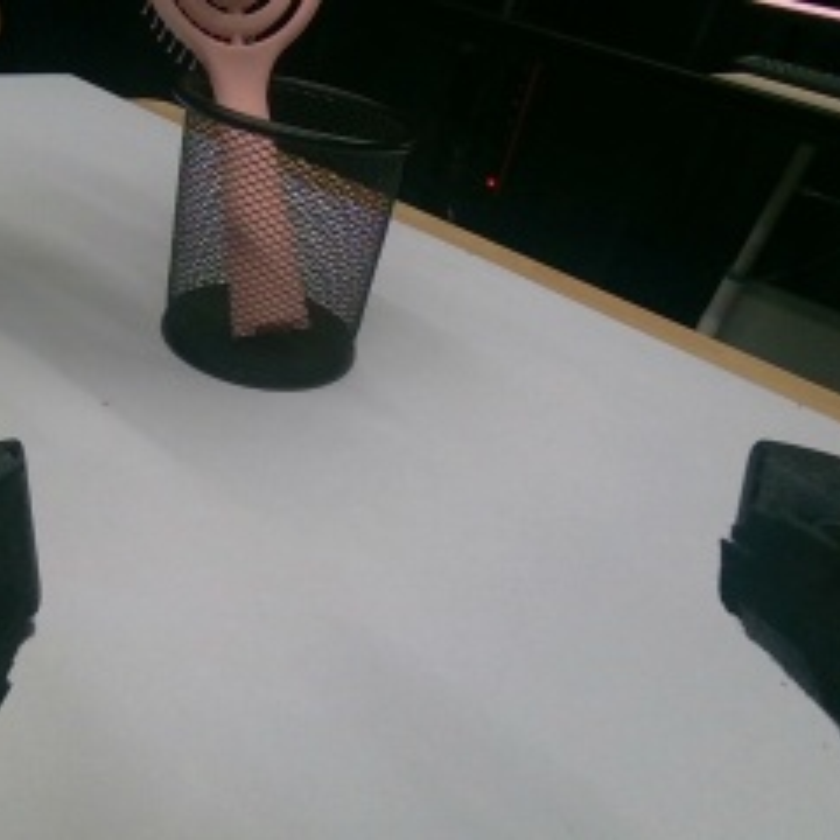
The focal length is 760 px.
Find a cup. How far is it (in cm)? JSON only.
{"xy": [288, 180], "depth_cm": 25.4}
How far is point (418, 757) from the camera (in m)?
0.17
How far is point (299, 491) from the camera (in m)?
0.25
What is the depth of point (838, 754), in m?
0.20
